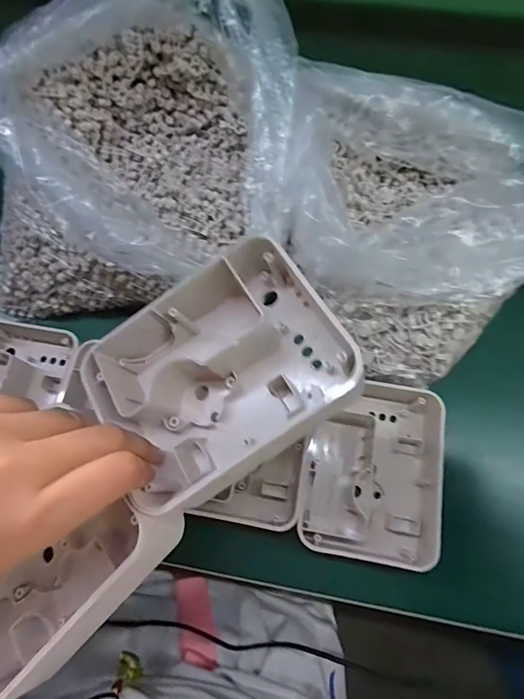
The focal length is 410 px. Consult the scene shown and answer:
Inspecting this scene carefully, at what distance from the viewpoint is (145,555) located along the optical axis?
0.20 metres

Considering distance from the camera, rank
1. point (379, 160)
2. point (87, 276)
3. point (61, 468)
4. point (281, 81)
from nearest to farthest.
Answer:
point (61, 468) < point (281, 81) < point (87, 276) < point (379, 160)

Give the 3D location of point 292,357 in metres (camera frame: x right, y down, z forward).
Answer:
(0.017, 0.004, 0.231)

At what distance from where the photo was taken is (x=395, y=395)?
0.34m

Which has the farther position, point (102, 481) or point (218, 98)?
point (218, 98)

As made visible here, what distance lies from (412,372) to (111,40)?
1.249 ft

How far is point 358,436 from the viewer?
341mm

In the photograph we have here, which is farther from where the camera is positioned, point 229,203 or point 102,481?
point 229,203

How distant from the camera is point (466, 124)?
0.35 m

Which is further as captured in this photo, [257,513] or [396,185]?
[396,185]

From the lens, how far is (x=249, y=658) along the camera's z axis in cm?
36.8

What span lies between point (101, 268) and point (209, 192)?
106 mm

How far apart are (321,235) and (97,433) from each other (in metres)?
0.21

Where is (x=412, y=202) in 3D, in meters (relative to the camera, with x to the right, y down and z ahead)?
(0.136, -0.133, 0.372)

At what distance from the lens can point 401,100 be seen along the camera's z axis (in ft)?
1.09

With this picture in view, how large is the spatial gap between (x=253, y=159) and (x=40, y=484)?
0.26m

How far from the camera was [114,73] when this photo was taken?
353 mm

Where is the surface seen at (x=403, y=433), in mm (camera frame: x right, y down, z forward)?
(117, 70, 340)

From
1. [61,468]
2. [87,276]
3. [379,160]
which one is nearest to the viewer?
[61,468]

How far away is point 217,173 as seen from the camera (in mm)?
343

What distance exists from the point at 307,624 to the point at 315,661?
0.03 meters

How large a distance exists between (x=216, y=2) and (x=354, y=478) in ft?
1.20

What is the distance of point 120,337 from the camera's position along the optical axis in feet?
0.76
